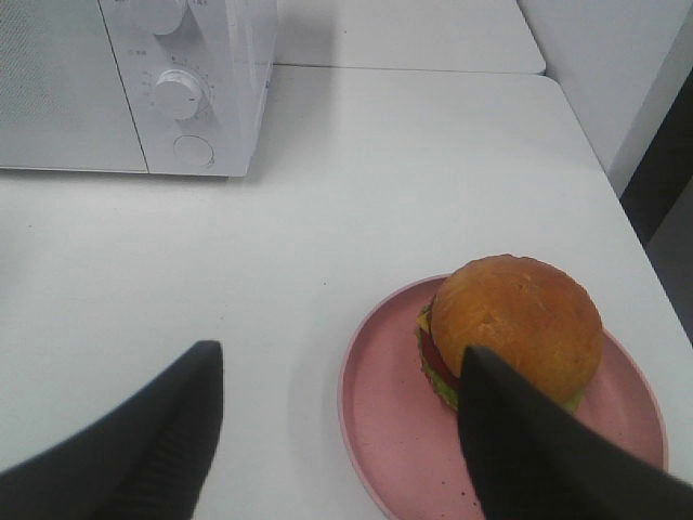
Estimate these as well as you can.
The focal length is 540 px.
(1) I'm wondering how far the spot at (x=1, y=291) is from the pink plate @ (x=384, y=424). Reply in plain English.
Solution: About 0.316 m, straight-line.
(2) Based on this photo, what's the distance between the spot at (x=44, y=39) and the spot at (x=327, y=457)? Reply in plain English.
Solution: Around 0.361 m, point to point.
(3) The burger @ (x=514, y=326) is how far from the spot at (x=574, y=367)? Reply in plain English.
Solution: Around 0.035 m, point to point.
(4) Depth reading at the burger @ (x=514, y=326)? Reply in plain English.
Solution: Estimated at 0.290 m.
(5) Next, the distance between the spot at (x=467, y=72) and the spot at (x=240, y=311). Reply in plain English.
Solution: Somewhere around 0.424 m.
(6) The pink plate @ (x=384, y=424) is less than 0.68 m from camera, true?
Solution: yes
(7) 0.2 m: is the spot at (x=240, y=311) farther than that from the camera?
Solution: yes
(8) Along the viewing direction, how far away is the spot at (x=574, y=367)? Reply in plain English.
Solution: The camera is 0.283 m from the spot at (x=574, y=367).
